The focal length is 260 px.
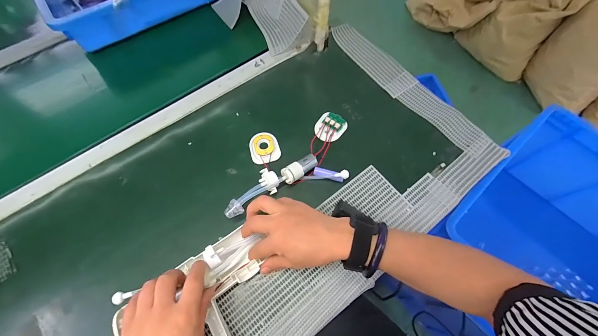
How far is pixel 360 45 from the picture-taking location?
1.825ft

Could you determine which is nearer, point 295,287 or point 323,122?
point 295,287

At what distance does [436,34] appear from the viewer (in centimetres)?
162.8

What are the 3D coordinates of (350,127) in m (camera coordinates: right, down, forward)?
(0.094, -0.074, 0.475)

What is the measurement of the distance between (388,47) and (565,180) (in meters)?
1.58

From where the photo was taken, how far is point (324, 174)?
16.69 inches

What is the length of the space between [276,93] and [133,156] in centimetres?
27.0

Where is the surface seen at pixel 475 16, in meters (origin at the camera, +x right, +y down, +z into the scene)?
(0.963, -0.824, 1.423)

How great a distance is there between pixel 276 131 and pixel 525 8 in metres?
1.48

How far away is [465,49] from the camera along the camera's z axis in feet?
4.98

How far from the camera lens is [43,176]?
418mm

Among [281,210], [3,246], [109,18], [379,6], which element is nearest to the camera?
[281,210]

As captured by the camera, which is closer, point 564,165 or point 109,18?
point 109,18

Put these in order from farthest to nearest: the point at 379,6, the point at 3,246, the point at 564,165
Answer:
1. the point at 379,6
2. the point at 564,165
3. the point at 3,246

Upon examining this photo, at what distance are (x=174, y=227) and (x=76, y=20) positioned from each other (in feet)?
1.40

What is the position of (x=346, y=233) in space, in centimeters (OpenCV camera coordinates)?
(5.6, 7.8, 31.0)

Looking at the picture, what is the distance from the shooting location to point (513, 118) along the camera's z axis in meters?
1.27

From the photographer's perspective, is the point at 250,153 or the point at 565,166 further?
the point at 565,166

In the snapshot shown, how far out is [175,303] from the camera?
0.913 ft

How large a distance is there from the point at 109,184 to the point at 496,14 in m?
1.76

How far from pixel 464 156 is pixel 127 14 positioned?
0.68 meters

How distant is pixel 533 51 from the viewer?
1311 millimetres

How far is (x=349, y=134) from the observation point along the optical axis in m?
0.47
